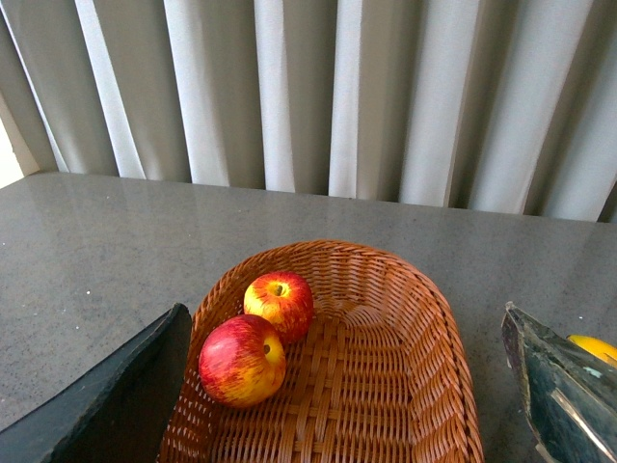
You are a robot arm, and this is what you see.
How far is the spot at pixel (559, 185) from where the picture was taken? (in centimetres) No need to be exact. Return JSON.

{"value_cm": 66}

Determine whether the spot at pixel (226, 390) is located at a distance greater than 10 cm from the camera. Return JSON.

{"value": true}

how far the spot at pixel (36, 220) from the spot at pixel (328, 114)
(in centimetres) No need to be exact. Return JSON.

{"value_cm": 53}

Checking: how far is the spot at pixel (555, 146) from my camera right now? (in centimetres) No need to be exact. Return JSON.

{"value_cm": 63}

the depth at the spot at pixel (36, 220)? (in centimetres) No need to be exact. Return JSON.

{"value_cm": 64}

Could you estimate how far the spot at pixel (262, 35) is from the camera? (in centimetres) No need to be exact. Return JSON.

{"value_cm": 58}

